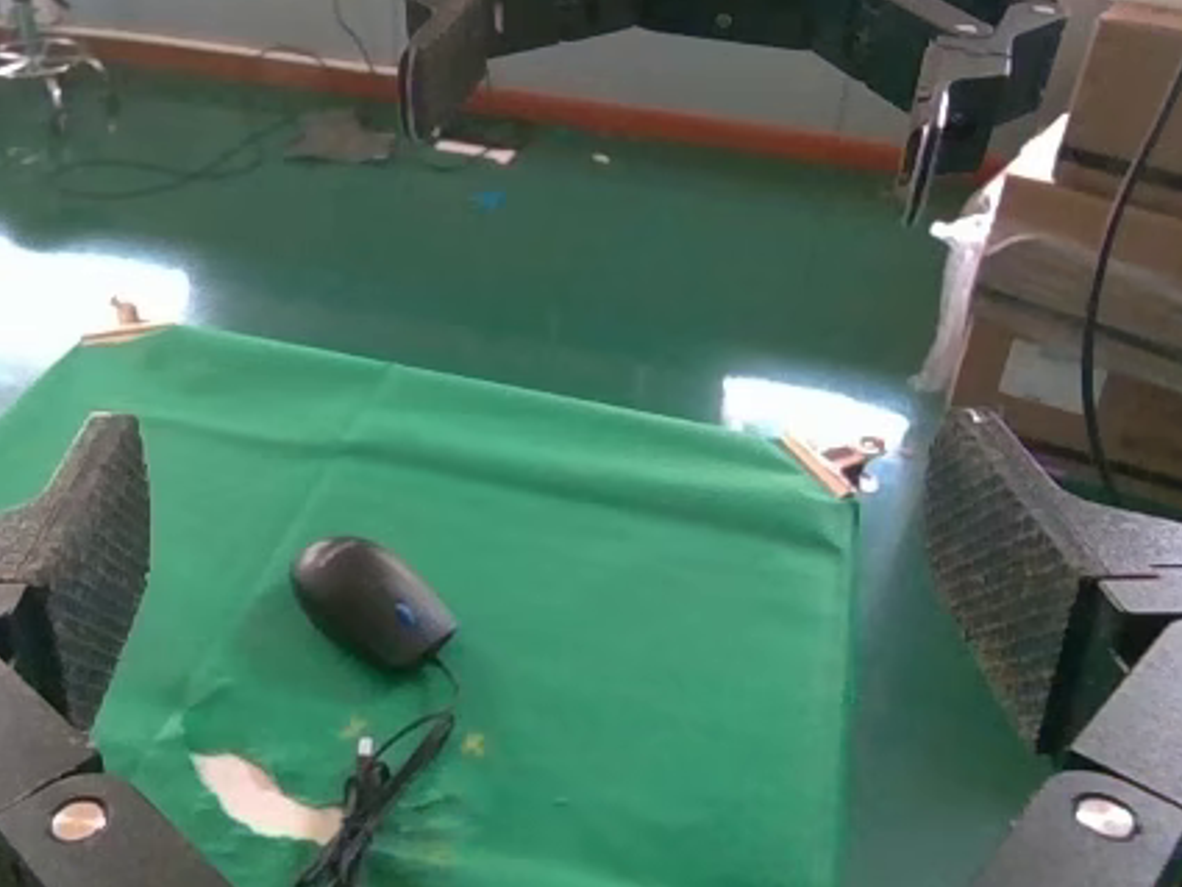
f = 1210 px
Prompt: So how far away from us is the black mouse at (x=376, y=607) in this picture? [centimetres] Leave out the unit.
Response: 71.9

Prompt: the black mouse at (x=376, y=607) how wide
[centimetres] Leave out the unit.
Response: 6.2

